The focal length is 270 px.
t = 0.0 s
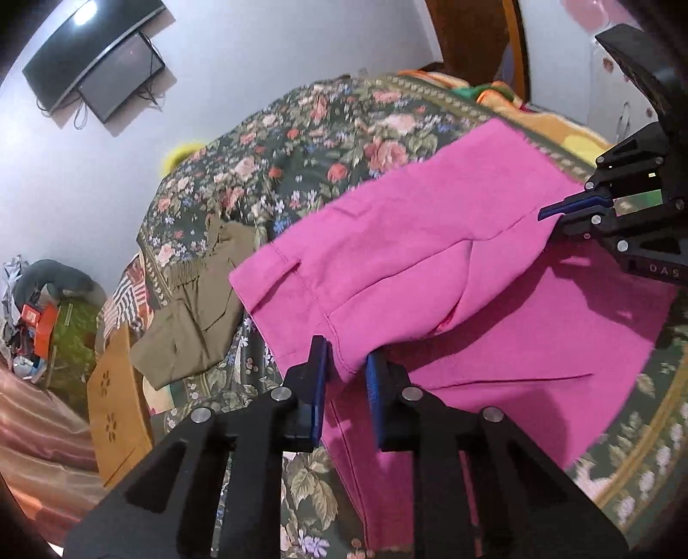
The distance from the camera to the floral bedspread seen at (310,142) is 14.6 inches.
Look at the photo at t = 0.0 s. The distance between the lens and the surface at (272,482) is 1.8 inches.
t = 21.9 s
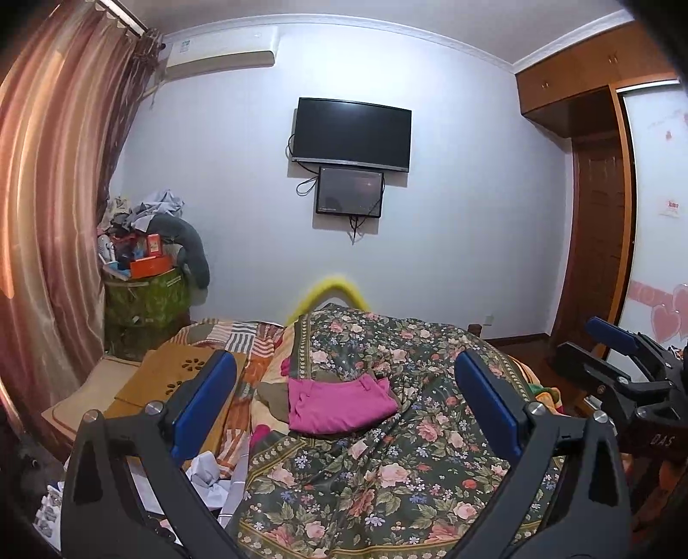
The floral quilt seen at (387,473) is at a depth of 13.7 inches.
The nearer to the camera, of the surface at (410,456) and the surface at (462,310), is the surface at (410,456).
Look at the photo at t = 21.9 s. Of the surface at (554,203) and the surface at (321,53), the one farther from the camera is the surface at (554,203).
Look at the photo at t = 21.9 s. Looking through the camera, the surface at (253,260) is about 65.1 inches away.
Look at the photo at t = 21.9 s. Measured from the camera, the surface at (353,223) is 66.0 inches away.
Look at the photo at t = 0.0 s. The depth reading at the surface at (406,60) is 61.4 inches.
